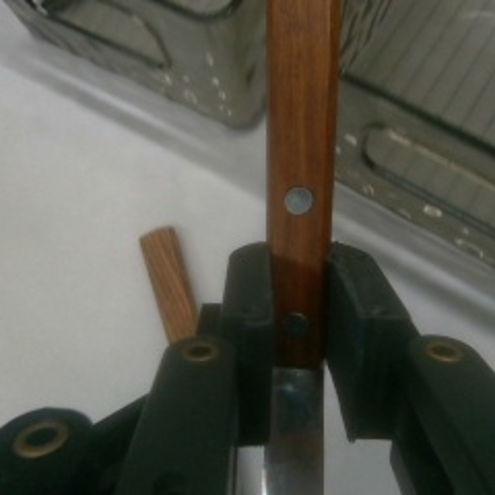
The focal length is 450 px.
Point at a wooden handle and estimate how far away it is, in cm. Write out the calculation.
Position in the image: (159, 242)
Endpoints: (154, 288), (188, 278)
Size in pixels = sqrt((188 - 154)^2 + (288 - 278)^2) = 35 px
Actual size: about 1.5 cm
Depth = focal length * actual size / size in pixels = 450 * 1.5 / 35 = 19.3 cm
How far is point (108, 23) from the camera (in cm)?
19.0
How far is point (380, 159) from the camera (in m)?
0.163
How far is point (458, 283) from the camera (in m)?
0.188
